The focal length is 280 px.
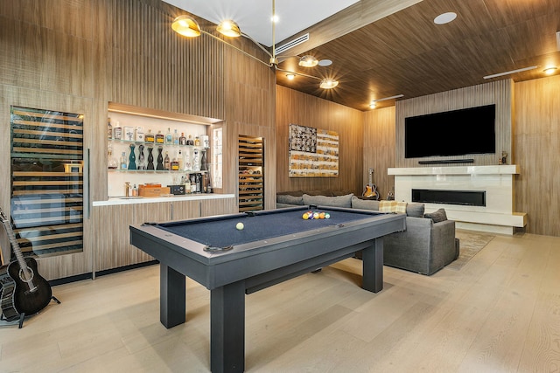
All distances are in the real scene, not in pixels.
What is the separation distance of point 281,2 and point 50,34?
2776mm

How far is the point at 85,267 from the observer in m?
3.33

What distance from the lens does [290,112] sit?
6816 millimetres

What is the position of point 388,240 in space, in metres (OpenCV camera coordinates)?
(1.45, 0.73, 3.81)

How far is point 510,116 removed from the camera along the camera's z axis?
6.01 metres

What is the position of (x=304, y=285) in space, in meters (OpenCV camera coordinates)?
(0.28, 1.11, 3.18)

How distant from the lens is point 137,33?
144 inches

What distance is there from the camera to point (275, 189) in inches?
212

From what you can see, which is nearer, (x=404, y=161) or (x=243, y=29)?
(x=243, y=29)

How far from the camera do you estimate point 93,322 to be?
2379 mm

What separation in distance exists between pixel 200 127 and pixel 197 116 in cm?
65

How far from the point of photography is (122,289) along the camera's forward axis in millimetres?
3074

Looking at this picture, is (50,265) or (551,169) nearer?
(50,265)

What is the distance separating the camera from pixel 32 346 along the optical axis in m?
2.04

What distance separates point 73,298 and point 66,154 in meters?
1.60

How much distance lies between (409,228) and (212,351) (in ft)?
9.22

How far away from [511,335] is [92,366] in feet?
9.87

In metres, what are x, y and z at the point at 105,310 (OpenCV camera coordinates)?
(-1.60, 1.14, 2.60)

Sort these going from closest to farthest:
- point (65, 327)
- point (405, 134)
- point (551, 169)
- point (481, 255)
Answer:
1. point (65, 327)
2. point (481, 255)
3. point (551, 169)
4. point (405, 134)

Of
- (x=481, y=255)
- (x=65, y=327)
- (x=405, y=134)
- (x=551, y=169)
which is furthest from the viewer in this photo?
(x=405, y=134)

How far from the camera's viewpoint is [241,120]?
489 cm

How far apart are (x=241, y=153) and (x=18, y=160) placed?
288 centimetres

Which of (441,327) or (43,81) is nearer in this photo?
(441,327)
